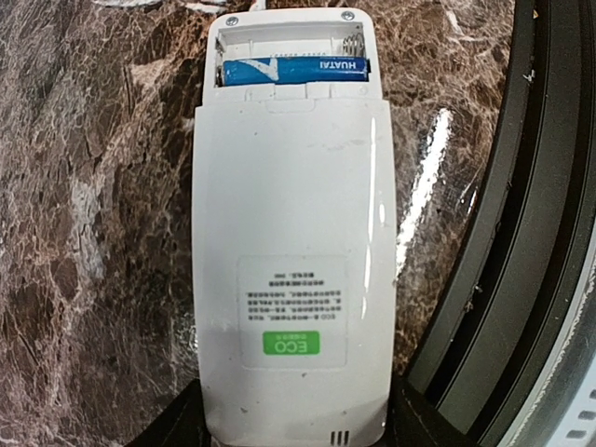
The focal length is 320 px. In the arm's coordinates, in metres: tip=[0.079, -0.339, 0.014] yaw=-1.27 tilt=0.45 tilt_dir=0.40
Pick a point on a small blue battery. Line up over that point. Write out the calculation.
Small blue battery: pixel (309, 69)
Spot straight below the gripper: (297, 393)
Offset right in the picture ≈ 0.005 m
Offset up in the picture ≈ 0.098 m
Picture right, in the arm's axes = (cos(yaw), sin(yaw)) = (cos(-1.27), sin(-1.27)) = (0.296, -0.955)
Picture up, in the arm's axes = (-sin(yaw), cos(yaw)) = (0.955, 0.296)
Move = offset right × picture right + offset up × picture up = 0.005 × (0.296, -0.955) + 0.098 × (0.955, 0.296) = (0.095, 0.024) m
Goal = tip + move = (0.079, -0.339) + (0.095, 0.024) = (0.174, -0.315) m
Length of the move = √(0.095² + 0.024²) = 0.098 m
Lined up before moving (within 0.02 m)? 0.098 ≥ 0.02, so no
